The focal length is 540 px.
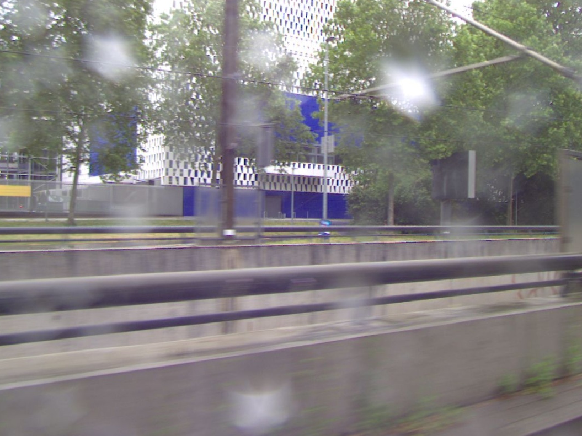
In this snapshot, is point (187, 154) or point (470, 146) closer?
point (470, 146)

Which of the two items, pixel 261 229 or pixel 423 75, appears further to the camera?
pixel 261 229

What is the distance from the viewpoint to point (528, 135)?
123ft

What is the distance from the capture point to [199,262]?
11.2 metres

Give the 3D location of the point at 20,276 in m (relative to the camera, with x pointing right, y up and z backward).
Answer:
(-4.72, -0.99, -9.21)

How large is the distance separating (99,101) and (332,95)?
51.2 ft

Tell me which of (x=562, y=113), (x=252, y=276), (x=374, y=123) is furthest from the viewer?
(x=562, y=113)

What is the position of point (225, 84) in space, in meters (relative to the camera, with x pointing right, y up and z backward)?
(-1.42, 2.79, -11.64)

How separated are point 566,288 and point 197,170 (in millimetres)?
50899

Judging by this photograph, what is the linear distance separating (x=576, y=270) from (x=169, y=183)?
50.7 m

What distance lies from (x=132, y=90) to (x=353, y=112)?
1650 centimetres

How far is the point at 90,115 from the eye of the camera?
33.4 metres

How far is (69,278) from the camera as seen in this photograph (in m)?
9.70

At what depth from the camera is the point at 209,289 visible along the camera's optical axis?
11.4 m

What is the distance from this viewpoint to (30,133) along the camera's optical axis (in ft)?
125

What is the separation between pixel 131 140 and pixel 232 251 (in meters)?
33.1

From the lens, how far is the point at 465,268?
1649 centimetres

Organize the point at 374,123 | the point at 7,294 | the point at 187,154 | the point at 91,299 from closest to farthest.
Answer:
the point at 7,294, the point at 91,299, the point at 374,123, the point at 187,154

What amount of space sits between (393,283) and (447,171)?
22606mm

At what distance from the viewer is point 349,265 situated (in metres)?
13.7

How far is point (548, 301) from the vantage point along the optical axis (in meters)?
19.1

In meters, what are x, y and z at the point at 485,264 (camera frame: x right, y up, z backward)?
(5.94, -1.37, -17.10)

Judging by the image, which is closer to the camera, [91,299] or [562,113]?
[91,299]
